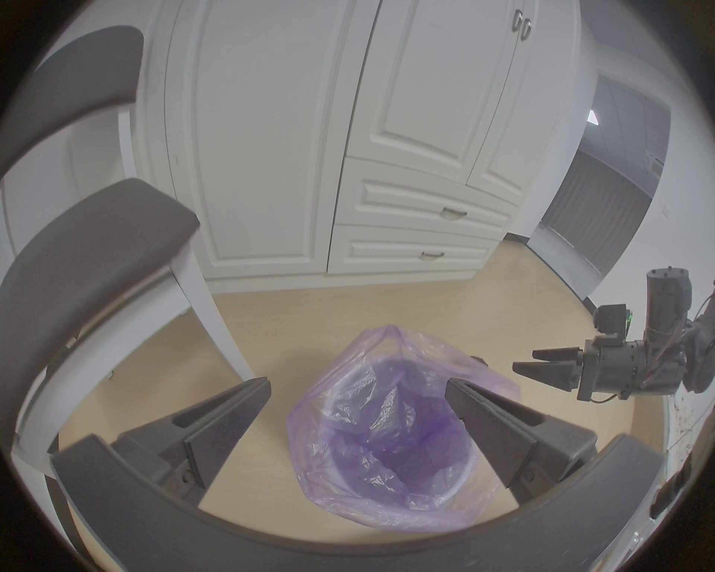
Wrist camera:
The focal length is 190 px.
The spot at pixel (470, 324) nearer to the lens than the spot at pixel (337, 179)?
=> No.
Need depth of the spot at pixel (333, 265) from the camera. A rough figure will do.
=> Roughly 63cm.
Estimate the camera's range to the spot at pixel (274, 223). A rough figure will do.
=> Roughly 46cm.
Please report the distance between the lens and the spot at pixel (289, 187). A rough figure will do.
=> Roughly 41cm.
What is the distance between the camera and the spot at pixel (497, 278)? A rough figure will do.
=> Roughly 105cm.
